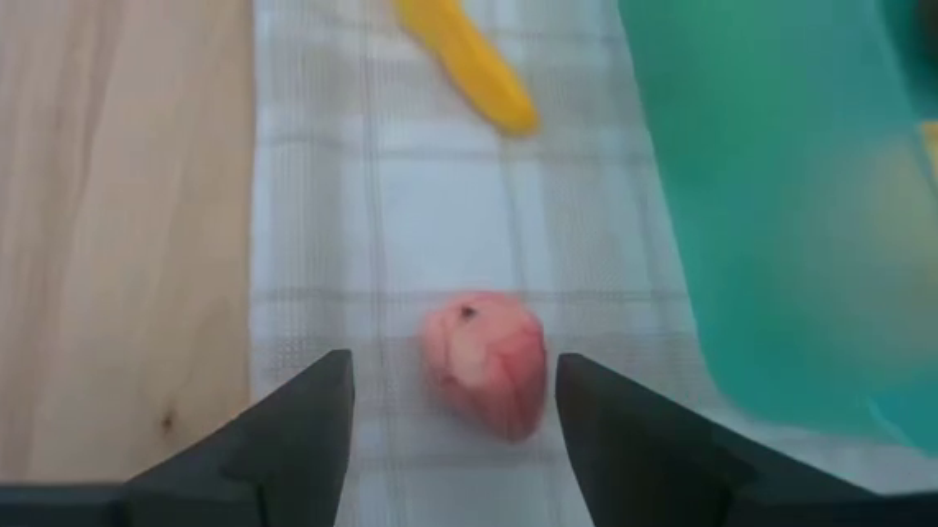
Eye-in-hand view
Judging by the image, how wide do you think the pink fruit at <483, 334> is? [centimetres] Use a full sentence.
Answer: The breadth of the pink fruit at <483, 334> is about 2.5 centimetres.
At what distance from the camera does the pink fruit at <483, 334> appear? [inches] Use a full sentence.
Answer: The pink fruit at <483, 334> lies at roughly 4.3 inches from the camera.
